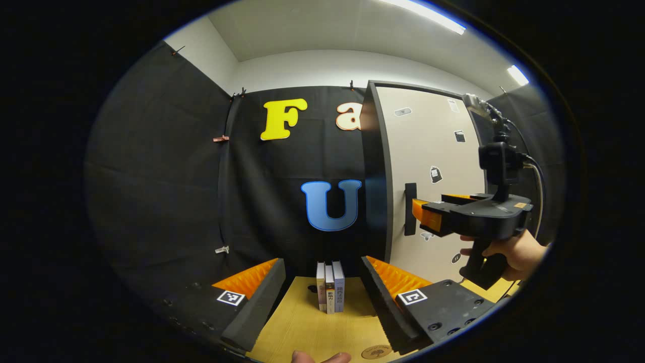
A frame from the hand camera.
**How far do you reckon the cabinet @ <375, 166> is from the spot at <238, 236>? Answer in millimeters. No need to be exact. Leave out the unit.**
836

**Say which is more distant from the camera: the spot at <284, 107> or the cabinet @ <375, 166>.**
spot at <284, 107>

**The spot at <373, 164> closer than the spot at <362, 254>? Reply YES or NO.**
YES

